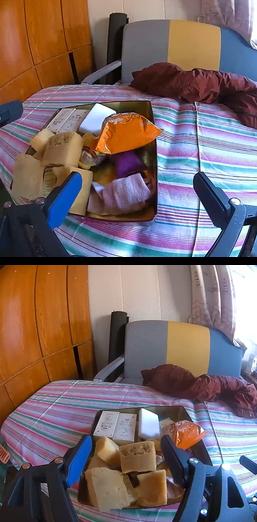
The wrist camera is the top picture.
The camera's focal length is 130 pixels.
### How far are the orange snack bag at (126, 133) and the pink towel at (124, 192) from each other?
~3.5 in

### The orange snack bag at (126, 133) — how long is it?
~3.5 in

### Find which of the purple cloth at (127, 161) and the striped bedspread at (225, 155) lies farther from the camera.
the striped bedspread

### Out of the orange snack bag at (126, 133) and the pink towel at (124, 192), which one is the farther away?
the orange snack bag

